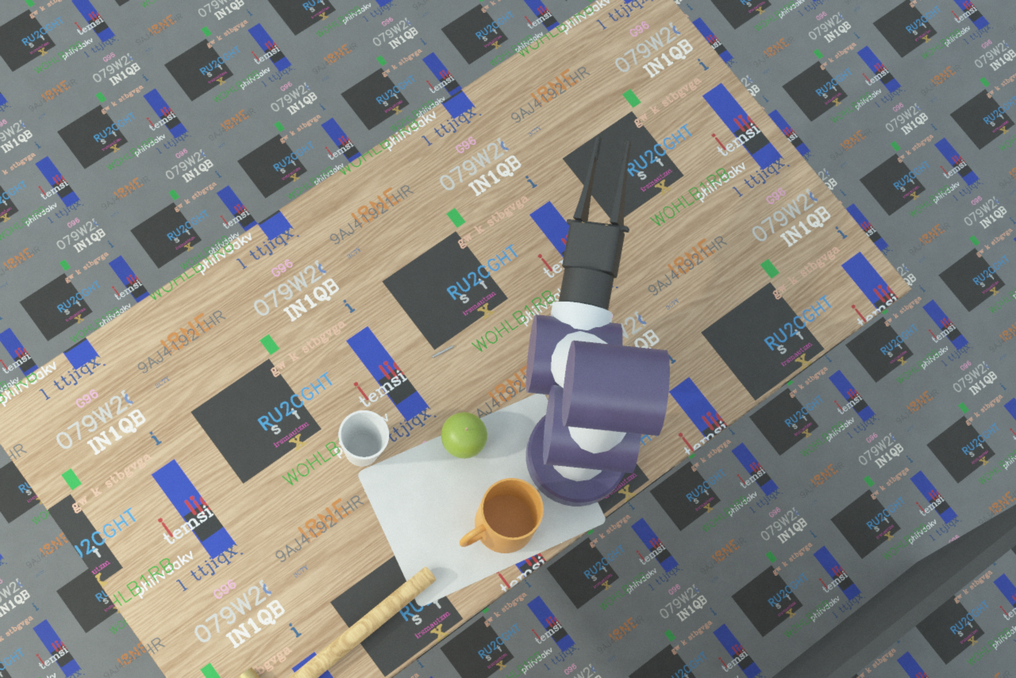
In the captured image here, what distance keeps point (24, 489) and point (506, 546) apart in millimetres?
1138

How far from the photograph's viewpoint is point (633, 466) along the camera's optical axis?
8.487 ft

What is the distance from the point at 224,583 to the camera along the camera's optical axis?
8.778ft

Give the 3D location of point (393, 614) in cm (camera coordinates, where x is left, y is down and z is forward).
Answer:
(15.8, 37.9, 267.1)

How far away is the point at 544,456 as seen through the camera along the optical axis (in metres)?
2.63

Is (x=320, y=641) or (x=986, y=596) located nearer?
(x=320, y=641)

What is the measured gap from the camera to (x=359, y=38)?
3.75 metres

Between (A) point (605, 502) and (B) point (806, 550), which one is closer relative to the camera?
(A) point (605, 502)

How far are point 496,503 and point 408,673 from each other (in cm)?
77.0

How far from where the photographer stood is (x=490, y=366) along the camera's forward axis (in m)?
2.80

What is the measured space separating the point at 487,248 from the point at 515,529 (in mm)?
422

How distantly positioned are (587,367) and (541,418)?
1.284 ft

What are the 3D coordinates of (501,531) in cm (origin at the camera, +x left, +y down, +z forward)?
(0.9, 27.1, 273.2)

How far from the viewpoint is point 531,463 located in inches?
107.64

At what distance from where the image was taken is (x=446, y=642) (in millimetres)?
3429

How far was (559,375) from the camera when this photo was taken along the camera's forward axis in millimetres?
2566

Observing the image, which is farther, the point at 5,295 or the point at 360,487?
the point at 5,295
